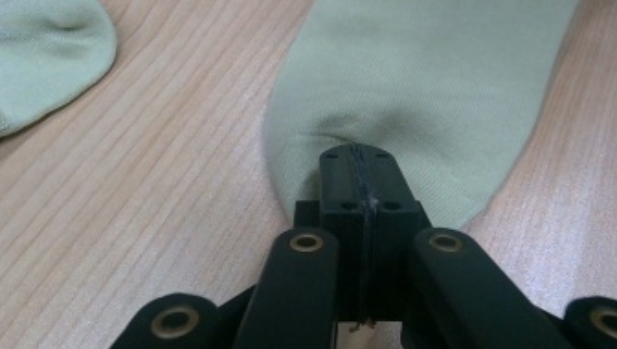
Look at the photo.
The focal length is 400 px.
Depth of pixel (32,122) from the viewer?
13.5 cm
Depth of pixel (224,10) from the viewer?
15.5 cm
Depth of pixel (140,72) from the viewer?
14.3 cm
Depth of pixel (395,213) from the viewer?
7.4 cm
